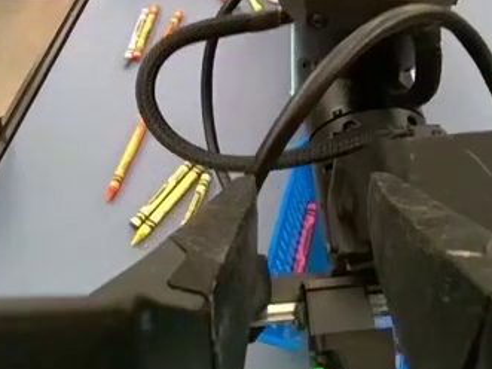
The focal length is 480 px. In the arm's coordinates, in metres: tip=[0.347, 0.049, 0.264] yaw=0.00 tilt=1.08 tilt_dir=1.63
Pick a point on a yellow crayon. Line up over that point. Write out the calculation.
Yellow crayon: pixel (176, 176)
Going straight down, the gripper lands at: (316, 323)
Error right in the picture ≈ -0.113 m
Error up in the picture ≈ 0.182 m
Picture right, in the arm's axes = (cos(yaw), sin(yaw)) = (cos(0.00), sin(0.00)) = (1.000, 0.000)
Picture up, in the arm's axes = (-sin(yaw), cos(yaw)) = (0.000, 1.000)
Move = error right × picture right + error up × picture up = -0.113 × (1.000, 0.000) + 0.182 × (0.000, 1.000) = (-0.113, 0.182) m
Target = tip + move = (0.347, 0.049) + (-0.113, 0.182) = (0.234, 0.231) m
Distance to move = √((-0.113)² + 0.182²) = 0.214 m
Already lined up (within 0.02 m)? 0.214 ≥ 0.02, so no
